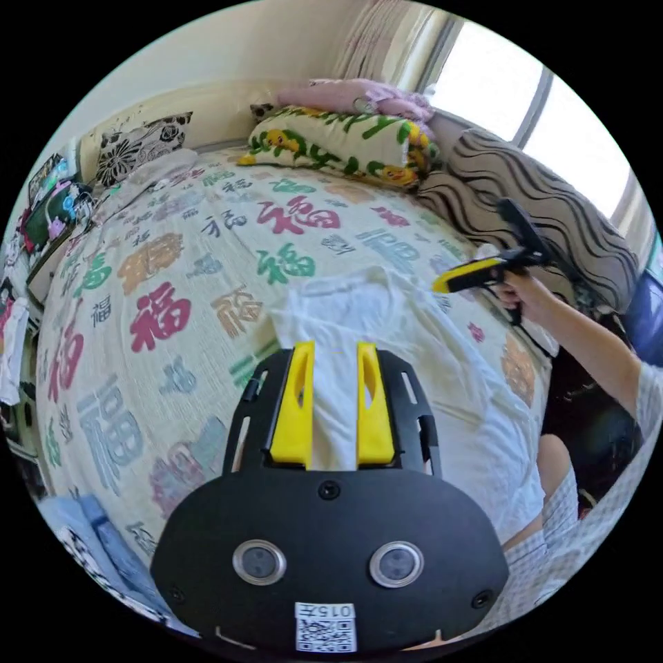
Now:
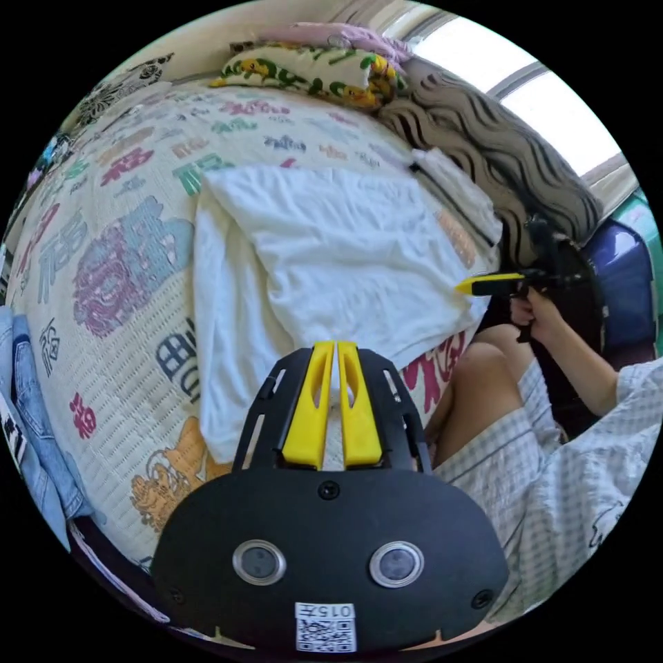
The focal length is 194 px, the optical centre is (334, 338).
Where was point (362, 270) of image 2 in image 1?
hidden
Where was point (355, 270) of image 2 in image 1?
hidden
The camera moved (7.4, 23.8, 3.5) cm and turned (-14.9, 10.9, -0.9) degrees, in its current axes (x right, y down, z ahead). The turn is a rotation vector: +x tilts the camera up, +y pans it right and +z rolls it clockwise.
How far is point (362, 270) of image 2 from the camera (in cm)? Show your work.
Same point in image 1: hidden, so can't triangulate
Depth by eye ≈ 22.9 cm
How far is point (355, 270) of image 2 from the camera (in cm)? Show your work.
Same point in image 1: hidden, so can't triangulate
Depth by eye ≈ 22.5 cm
